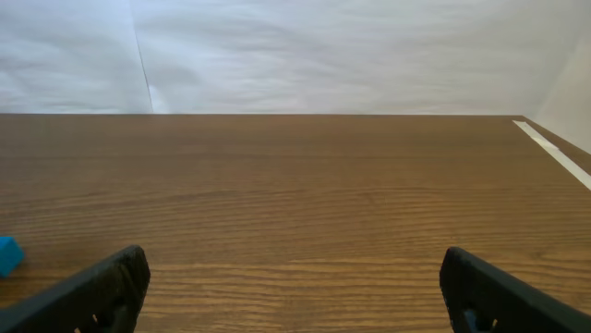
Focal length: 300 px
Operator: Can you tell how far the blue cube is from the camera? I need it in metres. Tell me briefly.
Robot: Approximately 0.300m.
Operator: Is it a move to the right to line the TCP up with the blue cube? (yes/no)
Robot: no
